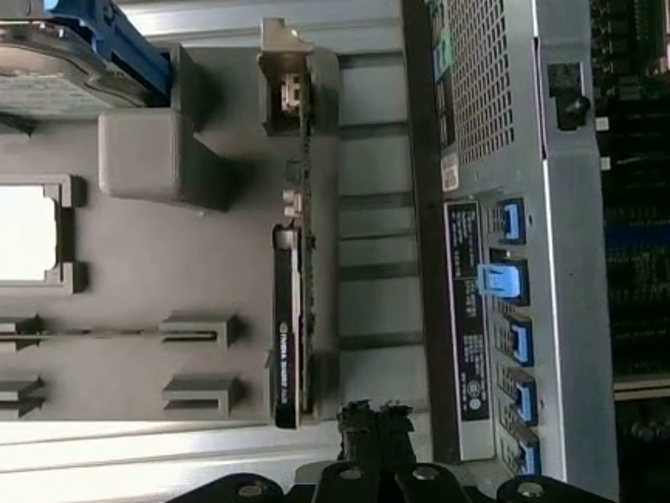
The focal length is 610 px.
How far into the scene is the holder near column 140, row 276, counting from the camera?

341 mm

How far into the scene is the square processor chip near column 17, row 231, counting from the camera?

324 mm

How far into the scene is the surface at column 458, row 438, counting from the camera?

334 mm

How far into the scene is the surface at column 463, row 22, counting from the camera?

260 mm

How far into the scene is the gpu near column 287, row 328, counting from the camera?

268 mm

How far into the scene is the surface at column 557, row 106, counting from the camera?

177 mm

Can you tell how far the surface at column 556, row 22 is from the camera?

175 mm

how far away is the surface at column 6, row 178 from the camera in this shot

326 mm

